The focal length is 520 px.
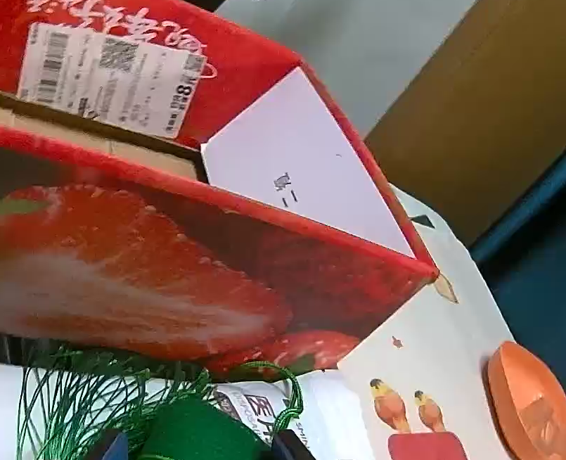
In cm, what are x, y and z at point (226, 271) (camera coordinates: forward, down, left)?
(20.5, 1.6, 2.2)

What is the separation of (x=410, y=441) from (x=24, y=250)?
297 millimetres

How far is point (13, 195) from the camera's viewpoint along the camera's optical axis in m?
0.150

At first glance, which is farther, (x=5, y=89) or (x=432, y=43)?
(x=432, y=43)

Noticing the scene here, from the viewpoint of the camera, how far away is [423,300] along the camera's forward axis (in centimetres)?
51.4

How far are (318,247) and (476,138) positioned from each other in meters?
0.675

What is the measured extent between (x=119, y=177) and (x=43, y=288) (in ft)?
0.192

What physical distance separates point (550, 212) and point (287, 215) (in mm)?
852

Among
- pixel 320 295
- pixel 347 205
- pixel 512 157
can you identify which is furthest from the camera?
pixel 512 157

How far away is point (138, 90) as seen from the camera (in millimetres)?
372

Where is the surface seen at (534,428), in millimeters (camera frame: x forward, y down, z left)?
(420, 169, -238)

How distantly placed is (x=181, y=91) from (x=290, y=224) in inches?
9.02

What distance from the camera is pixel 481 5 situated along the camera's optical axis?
691 mm

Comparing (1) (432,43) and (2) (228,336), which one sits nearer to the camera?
(2) (228,336)

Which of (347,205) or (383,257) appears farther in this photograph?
(347,205)

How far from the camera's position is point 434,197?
34.14 inches

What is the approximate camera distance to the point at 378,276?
0.770ft

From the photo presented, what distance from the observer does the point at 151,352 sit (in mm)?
229

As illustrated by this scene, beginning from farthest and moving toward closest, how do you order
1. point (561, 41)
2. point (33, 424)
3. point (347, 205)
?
point (561, 41) → point (347, 205) → point (33, 424)

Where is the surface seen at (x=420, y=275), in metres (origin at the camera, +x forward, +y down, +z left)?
(0.243, 0.020, -0.065)

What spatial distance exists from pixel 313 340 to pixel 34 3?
27.8 cm

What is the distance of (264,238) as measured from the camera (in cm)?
19.7

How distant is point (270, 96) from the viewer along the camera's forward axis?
1.329ft
